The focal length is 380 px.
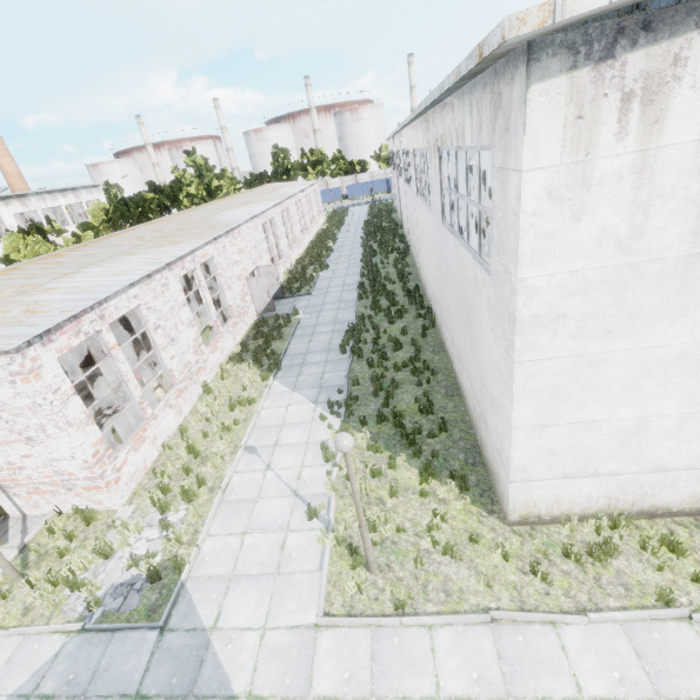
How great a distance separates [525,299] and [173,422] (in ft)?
38.7

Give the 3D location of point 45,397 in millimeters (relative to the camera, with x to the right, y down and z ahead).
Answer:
(-6854, 1061, 8395)

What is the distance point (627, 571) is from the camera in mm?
6627

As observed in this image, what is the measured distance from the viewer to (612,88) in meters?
4.31

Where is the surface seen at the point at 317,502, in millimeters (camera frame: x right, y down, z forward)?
(-805, 3741, 9122)

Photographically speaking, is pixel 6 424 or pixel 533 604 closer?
pixel 533 604

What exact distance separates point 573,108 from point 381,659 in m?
8.26

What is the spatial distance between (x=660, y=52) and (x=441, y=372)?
32.9 ft

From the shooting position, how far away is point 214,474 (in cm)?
1063

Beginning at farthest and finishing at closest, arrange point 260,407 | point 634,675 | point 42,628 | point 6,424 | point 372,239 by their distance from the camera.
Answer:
point 372,239, point 260,407, point 6,424, point 42,628, point 634,675

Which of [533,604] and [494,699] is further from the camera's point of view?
[533,604]

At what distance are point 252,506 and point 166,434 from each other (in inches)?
192

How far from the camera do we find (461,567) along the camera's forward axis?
7.16 meters

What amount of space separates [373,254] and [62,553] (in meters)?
25.1

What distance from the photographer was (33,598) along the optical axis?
8.09 meters

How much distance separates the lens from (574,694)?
530 centimetres

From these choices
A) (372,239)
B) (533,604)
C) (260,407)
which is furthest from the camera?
(372,239)

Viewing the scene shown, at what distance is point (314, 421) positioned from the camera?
39.3 ft

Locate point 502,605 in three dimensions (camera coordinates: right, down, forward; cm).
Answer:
(266, 444, 647)

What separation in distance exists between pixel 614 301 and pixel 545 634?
5343 mm

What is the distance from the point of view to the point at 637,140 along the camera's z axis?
4524 mm

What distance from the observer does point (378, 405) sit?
12.2 m

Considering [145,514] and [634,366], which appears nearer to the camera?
[634,366]
